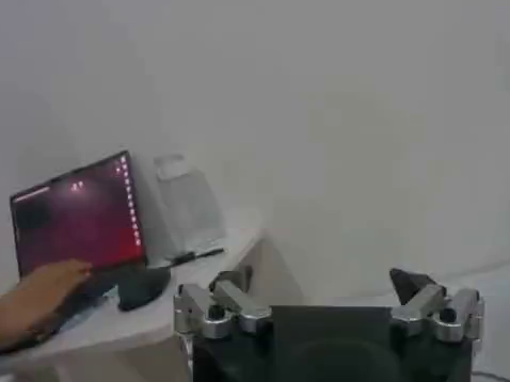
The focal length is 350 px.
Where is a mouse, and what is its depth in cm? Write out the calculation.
Position in the image: (142, 287)
Edge pixels: (119, 298), (169, 276)
Apparent size = sqrt((169 - 119)**2 + (298 - 276)**2) = 55 px
Real size ~ 8.1 cm
Distance from the camera = focal length * real size / apparent size = 350 * 8.1 / 55 = 51.5 cm
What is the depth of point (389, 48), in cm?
61.8
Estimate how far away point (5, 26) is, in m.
0.78
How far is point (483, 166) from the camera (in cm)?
63.3
